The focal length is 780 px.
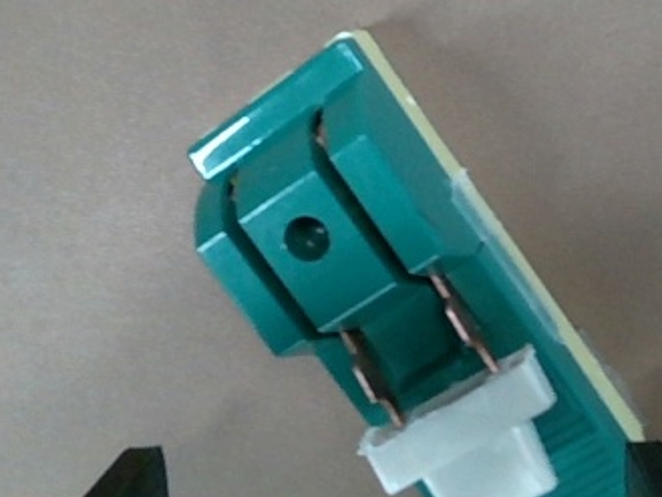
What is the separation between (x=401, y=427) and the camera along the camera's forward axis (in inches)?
6.07

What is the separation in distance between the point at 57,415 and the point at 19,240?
0.05 m

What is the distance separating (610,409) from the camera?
173 mm

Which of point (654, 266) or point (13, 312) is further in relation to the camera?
point (13, 312)

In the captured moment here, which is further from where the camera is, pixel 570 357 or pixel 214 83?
pixel 214 83

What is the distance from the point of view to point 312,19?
0.18 metres

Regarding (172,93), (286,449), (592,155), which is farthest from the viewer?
(286,449)

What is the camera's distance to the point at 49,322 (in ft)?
0.73

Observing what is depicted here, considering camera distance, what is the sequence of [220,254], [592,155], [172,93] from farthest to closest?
[172,93] > [592,155] > [220,254]

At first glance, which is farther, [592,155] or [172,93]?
[172,93]

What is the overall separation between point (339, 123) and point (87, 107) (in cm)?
8.3

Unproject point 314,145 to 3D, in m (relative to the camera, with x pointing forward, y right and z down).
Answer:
(0.150, -0.003, -0.020)

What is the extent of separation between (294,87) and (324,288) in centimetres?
4.4

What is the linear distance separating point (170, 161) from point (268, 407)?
6.9 cm

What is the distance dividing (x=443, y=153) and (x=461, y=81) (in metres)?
0.02

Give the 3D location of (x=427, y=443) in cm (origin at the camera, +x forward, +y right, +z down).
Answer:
(15.1, 1.9, 3.7)

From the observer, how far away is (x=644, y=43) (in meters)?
0.16

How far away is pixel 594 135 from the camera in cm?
17.0

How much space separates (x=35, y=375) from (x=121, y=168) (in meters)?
0.07

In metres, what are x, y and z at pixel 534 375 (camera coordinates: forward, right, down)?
(0.147, 0.039, 0.024)

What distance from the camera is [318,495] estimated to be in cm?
21.8

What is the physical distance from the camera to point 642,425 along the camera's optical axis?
0.610ft

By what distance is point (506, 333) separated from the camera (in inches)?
6.22
